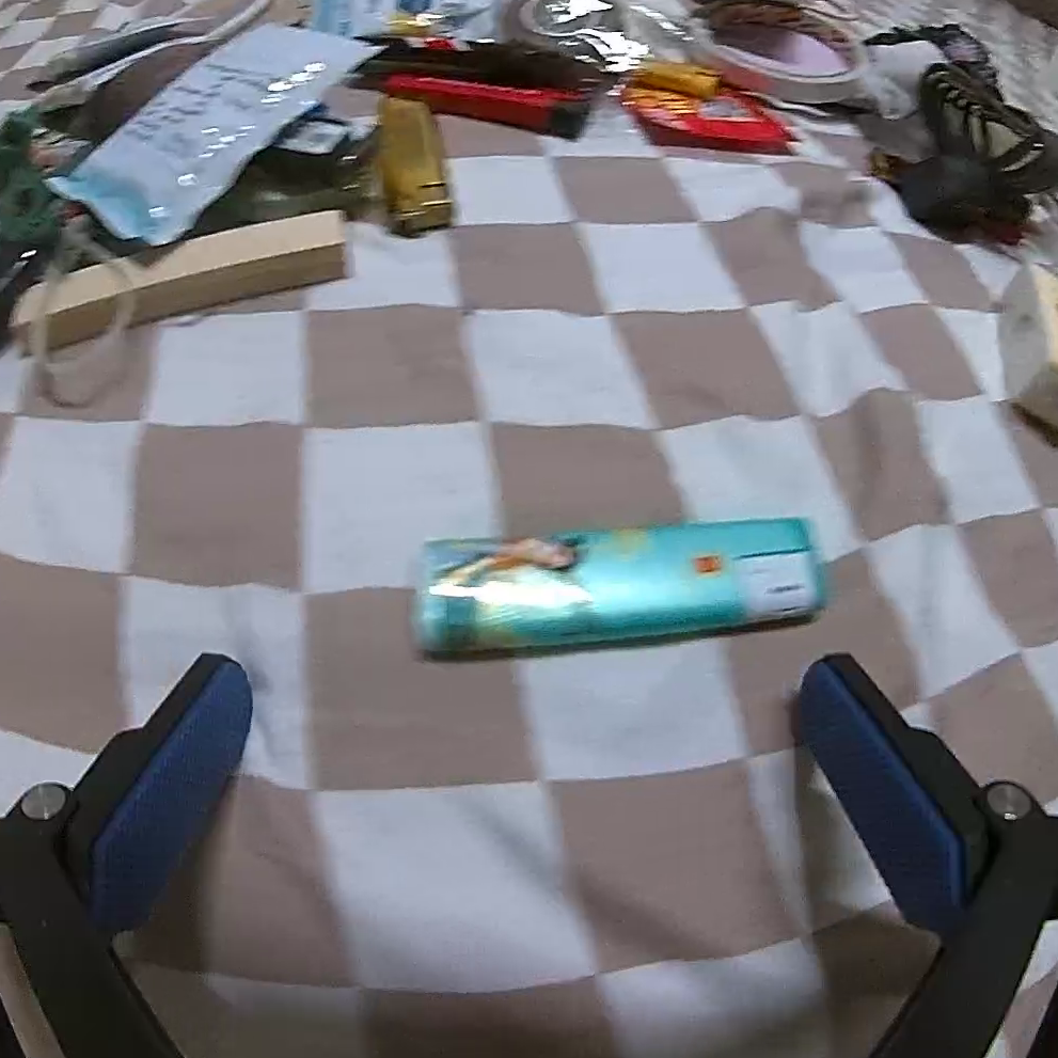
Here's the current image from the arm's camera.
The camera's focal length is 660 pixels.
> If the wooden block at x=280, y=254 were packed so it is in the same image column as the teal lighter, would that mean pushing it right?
yes
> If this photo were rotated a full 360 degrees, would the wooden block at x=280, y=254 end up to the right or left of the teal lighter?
left
